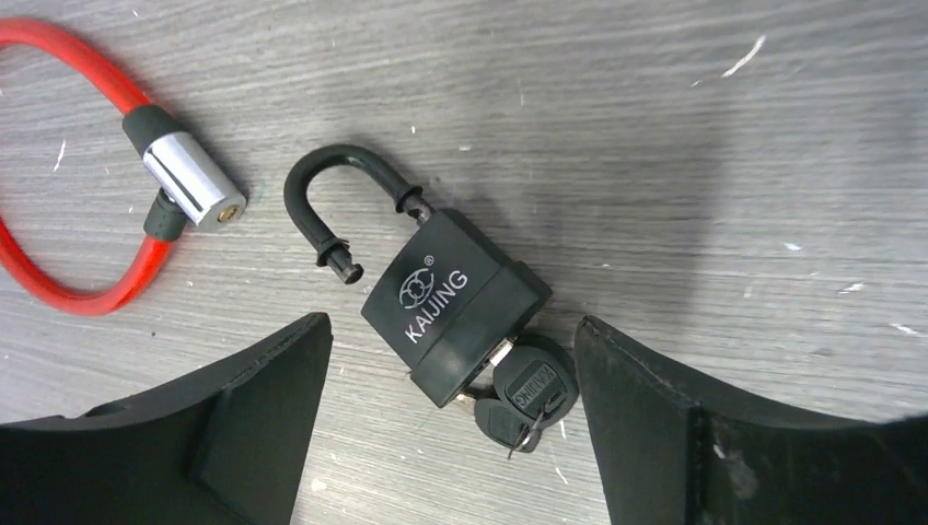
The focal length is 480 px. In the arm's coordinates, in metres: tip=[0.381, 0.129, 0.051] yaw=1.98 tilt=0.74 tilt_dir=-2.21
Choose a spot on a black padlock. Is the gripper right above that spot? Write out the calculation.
Black padlock: at (455, 298)
Spot straight below the gripper: (459, 316)
Gap right in the image ≈ -0.003 m
Gap up in the image ≈ 0.006 m
Image right, in the arm's axes = (cos(yaw), sin(yaw)) = (cos(1.98), sin(1.98)) = (-0.398, 0.917)
Image up, in the arm's axes = (-sin(yaw), cos(yaw)) = (-0.917, -0.398)
Move = gap right × image right + gap up × image up = -0.003 × (-0.398, 0.917) + 0.006 × (-0.917, -0.398) = (-0.004, -0.005) m
Target = tip + move = (0.381, 0.129) + (-0.004, -0.005) = (0.377, 0.124) m
Distance to move = √((-0.004)² + (-0.005)²) = 0.006 m
Lined up (within 0.02 m)? 0.006 < 0.02, so yes
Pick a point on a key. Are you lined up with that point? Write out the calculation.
Key: at (536, 385)
Spot straight below the gripper: (459, 316)
Gap right in the image ≈ 0.025 m
Gap up in the image ≈ -0.023 m
Image right, in the arm's axes = (cos(yaw), sin(yaw)) = (cos(1.98), sin(1.98)) = (-0.398, 0.917)
Image up, in the arm's axes = (-sin(yaw), cos(yaw)) = (-0.917, -0.398)
Move = gap right × image right + gap up × image up = 0.025 × (-0.398, 0.917) + (-0.023) × (-0.917, -0.398) = (0.011, 0.032) m
Target = tip + move = (0.381, 0.129) + (0.011, 0.032) = (0.392, 0.161) m
Distance to move = √(0.011² + 0.032²) = 0.034 m
Lined up (within 0.02 m)? 0.034 ≥ 0.02, so no
